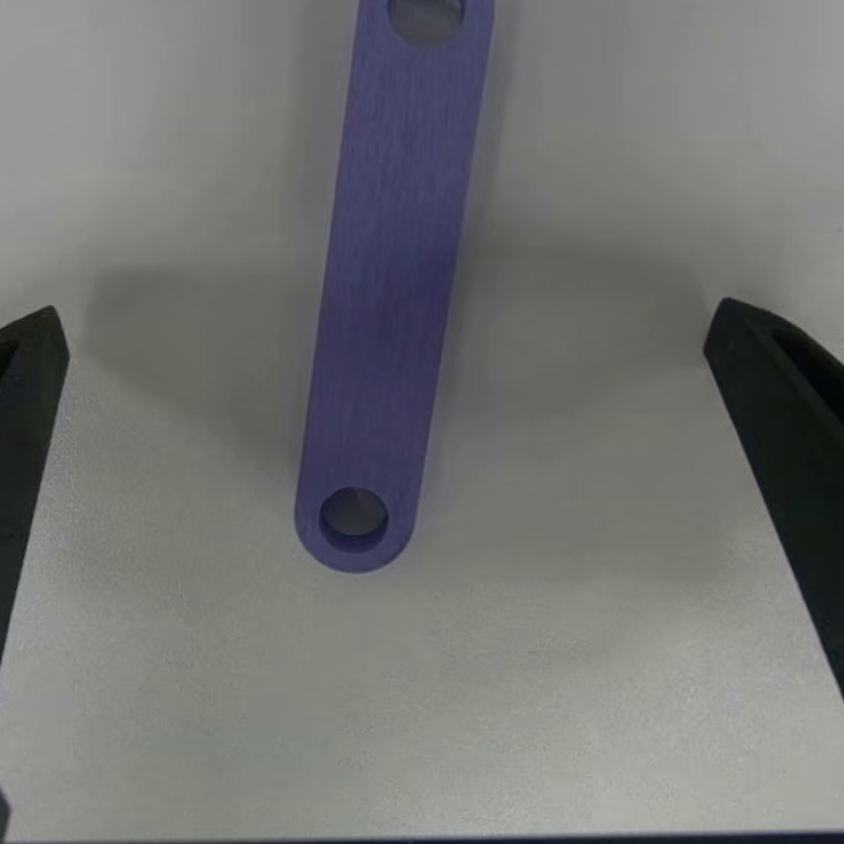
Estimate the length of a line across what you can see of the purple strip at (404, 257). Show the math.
Physical size ≈ 1.8 cm
Opposite edges: (328, 247), (457, 264)
Apparent size = sqrt((457 - 328)^2 + (264 - 247)^2) = 130 px
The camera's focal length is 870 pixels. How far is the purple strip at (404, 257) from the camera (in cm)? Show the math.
Distance from the camera = focal length * physical size / apparent size = 870 * 1.8 / 130 = 12.0 cm
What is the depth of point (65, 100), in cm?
12.7
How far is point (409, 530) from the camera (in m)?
0.13
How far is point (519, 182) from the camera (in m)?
0.12
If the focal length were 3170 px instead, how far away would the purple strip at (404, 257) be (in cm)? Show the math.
Distance from the camera = focal length * physical size / apparent size = 3170 * 1.8 / 130 = 43.9 cm
